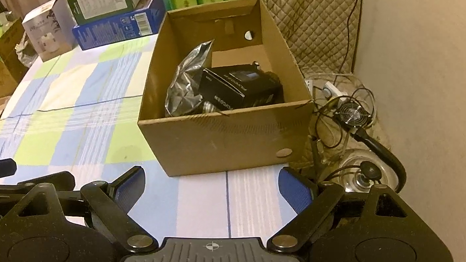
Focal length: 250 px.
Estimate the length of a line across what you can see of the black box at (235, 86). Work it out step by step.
True size ≈ 13.7 cm
Opposite edges: (198, 90), (280, 83)
Apparent size = √((280 - 198)² + (90 - 83)²) = 82 px
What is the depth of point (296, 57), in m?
0.902
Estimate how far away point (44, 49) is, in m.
0.717
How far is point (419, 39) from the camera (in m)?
0.488
